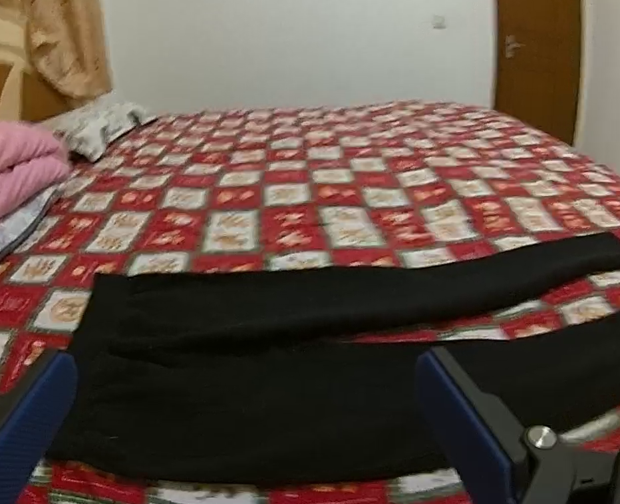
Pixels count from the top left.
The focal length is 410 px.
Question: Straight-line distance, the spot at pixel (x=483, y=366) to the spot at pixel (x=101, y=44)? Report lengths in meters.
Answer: 1.938

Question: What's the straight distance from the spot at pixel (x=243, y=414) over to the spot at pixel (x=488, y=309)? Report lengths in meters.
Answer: 0.298

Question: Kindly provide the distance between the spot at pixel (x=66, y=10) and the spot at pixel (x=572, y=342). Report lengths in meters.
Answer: 1.817

